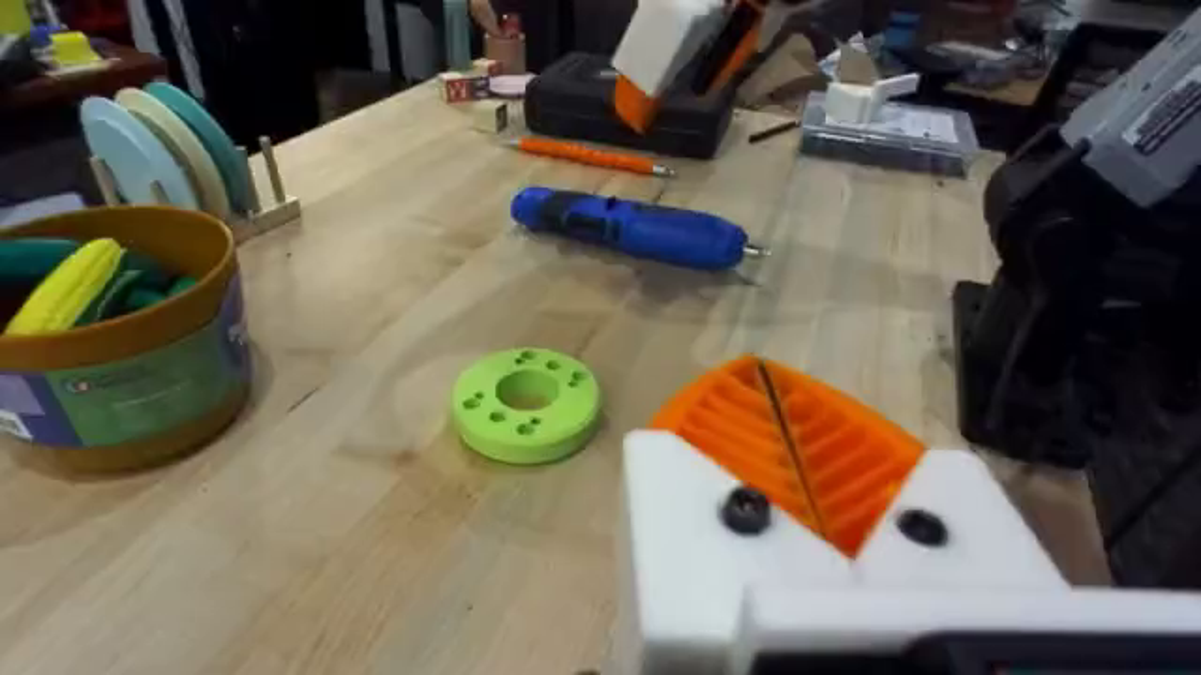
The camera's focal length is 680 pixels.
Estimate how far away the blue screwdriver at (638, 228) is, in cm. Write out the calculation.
True span ≈ 22.6 cm
Endpoints: (513, 203), (765, 254)
Span in pixels = √((765 - 513)² + (254 - 203)²) = 257 px
Depth = focal length · true span / span in pixels = 680 · 22.6 / 257 = 59.8 cm
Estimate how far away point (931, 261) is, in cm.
61.3
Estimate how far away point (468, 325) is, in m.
0.492
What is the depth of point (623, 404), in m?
0.432
